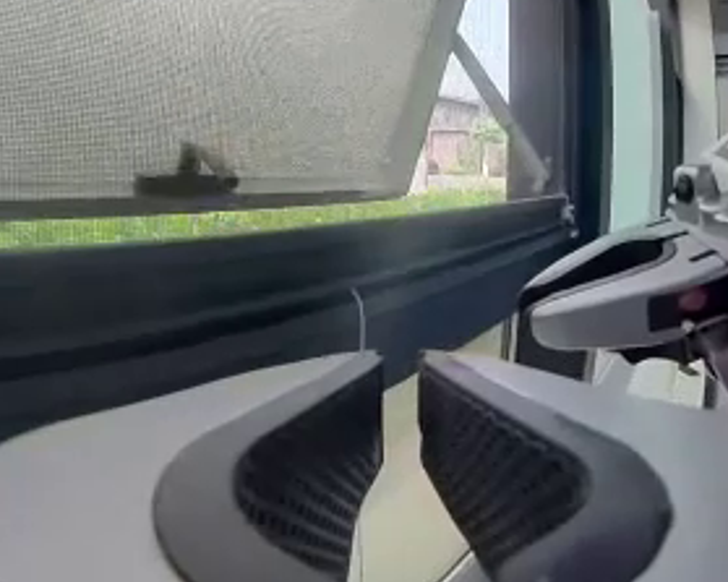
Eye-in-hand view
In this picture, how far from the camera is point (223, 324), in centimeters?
18.5 cm

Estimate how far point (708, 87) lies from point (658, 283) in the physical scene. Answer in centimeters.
316.2 cm

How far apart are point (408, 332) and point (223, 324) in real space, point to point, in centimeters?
14.1 cm

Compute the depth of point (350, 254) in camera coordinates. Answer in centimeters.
23.4 cm

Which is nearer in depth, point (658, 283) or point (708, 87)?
point (658, 283)

